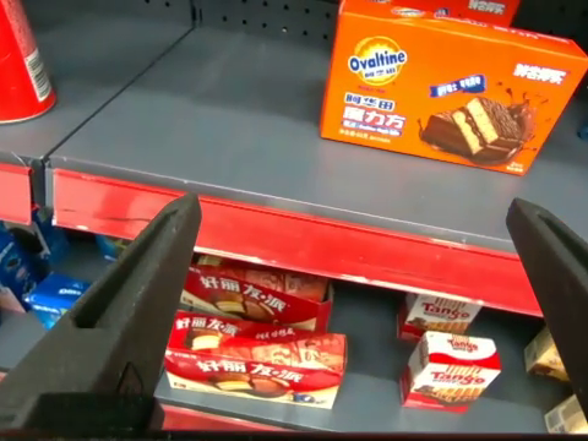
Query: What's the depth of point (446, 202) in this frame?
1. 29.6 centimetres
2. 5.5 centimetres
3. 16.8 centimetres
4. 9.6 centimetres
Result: 1
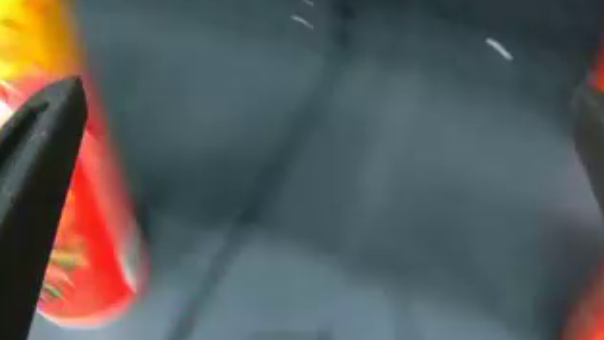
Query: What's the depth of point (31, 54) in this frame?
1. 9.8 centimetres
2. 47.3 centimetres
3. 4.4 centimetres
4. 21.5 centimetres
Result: 4
